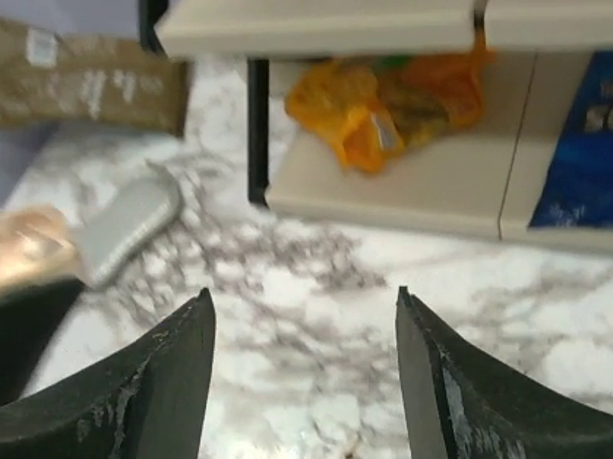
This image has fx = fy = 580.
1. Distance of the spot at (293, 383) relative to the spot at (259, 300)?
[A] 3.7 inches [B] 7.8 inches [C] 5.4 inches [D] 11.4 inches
A
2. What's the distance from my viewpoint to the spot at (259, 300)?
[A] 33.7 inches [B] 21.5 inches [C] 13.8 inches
B
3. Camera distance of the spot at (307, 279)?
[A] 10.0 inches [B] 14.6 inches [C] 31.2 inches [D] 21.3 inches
D
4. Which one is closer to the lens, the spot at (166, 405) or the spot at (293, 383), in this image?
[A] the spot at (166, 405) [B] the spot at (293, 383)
A
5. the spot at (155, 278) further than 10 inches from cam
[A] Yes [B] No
A
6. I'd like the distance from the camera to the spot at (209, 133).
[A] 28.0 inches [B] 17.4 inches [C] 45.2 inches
A
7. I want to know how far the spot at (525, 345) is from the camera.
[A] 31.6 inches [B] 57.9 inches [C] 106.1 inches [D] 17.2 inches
D
